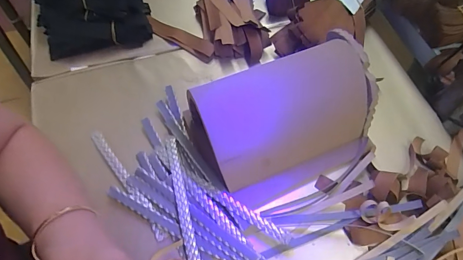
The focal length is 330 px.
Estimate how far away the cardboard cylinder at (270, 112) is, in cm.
39.1
